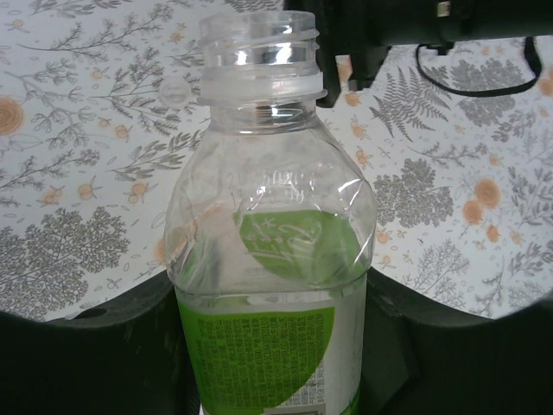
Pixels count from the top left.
Query: At what distance from the camera does the white cap near column 175, row 89 appear, in m? A rough figure will do.
Result: 0.37m
Query: What's the distance from my viewpoint to the point at column 92, row 249, in m? A rough figure will do.
Result: 0.31m
Query: What's the depth of the green-labelled bottle near column 268, row 259 in this frame, in m? A rough figure will do.
Result: 0.08m
Query: In this picture, how far from the camera is the point at column 387, row 208, in m? A rough figure will do.
Result: 0.40m
Query: The point at column 112, row 166 and the point at column 282, row 135: which one is nearer to the camera?
Result: the point at column 282, row 135
Query: Checking: how far is the point at column 187, row 157 from my camera right now, in m? A rough figure will do.
Result: 0.35m
Query: Looking at this photo, is the point at column 216, row 245 or the point at column 132, row 180 farther from where the picture was taken?
Result: the point at column 132, row 180
